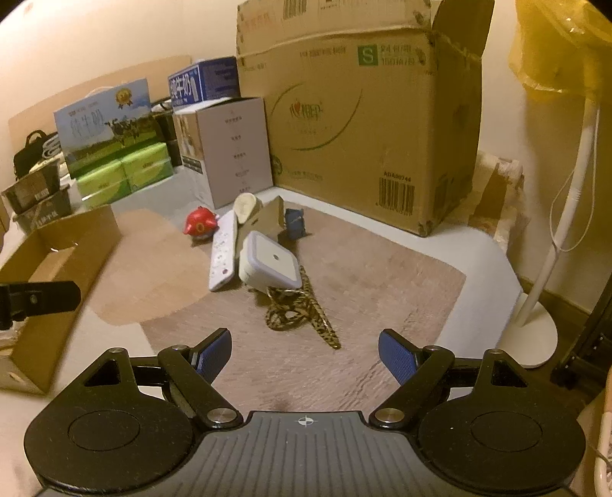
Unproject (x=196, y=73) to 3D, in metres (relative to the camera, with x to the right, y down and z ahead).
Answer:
(-0.223, -0.396, 0.464)

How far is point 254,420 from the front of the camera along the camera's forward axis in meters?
0.056

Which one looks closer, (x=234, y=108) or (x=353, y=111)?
(x=353, y=111)

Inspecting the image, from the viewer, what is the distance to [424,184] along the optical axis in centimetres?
32.5

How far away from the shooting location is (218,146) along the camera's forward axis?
436mm

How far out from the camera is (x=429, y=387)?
0.067m

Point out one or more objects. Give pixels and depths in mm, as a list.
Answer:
- red bird toy (199, 226): 382 mm
- white remote (223, 251): 341 mm
- blue clip (294, 224): 375 mm
- open cardboard tray (96, 237): 359 mm
- white plug adapter (269, 266): 269 mm
- leopard-print strap (302, 314): 271 mm

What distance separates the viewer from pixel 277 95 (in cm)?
41.8

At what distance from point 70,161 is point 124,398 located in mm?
776

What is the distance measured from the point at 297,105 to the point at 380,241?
24.6 centimetres

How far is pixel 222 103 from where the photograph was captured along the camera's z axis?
40.5 cm

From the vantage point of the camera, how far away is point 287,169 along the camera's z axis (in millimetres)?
501

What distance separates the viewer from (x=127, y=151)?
615mm

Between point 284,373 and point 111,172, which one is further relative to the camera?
point 111,172

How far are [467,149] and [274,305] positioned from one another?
396 millimetres

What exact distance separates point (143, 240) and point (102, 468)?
0.460m

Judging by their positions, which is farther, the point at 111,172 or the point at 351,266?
the point at 111,172

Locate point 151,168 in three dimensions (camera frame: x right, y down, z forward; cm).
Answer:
(-39.5, -25.1, 63.6)
